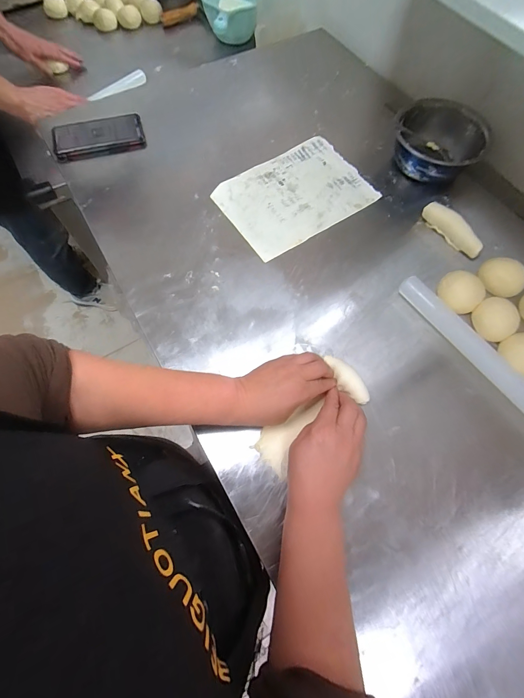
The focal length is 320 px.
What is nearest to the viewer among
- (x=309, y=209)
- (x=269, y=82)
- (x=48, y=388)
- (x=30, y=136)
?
(x=48, y=388)

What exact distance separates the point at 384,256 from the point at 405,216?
0.099m

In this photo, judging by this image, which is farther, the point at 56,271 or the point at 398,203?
the point at 56,271

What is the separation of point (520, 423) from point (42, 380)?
1.822 ft

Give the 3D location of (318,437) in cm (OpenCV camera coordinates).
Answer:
(6.3, 9.9, 35.6)

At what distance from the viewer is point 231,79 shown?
681mm

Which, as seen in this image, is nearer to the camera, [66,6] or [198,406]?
[198,406]

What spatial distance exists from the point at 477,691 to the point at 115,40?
5.122 ft

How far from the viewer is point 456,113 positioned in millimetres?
563

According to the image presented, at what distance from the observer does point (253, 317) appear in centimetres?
47.2

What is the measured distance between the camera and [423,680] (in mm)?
321

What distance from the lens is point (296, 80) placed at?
681mm

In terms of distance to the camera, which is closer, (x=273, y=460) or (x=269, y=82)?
(x=273, y=460)

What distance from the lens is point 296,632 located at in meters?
0.254

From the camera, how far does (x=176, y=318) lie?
1.541 ft

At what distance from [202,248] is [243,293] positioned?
4.31 inches

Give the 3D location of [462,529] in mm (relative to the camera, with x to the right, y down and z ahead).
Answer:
(233, 210, 370)

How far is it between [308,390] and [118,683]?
11.07 inches

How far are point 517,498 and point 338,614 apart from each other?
10.72 inches

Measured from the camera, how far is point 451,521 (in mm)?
375

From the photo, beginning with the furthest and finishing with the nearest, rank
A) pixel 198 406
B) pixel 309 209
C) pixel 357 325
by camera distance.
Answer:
1. pixel 309 209
2. pixel 357 325
3. pixel 198 406

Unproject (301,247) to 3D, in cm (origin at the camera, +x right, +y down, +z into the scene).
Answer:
(6.4, -16.7, 52.3)

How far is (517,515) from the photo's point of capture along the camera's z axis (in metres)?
0.379
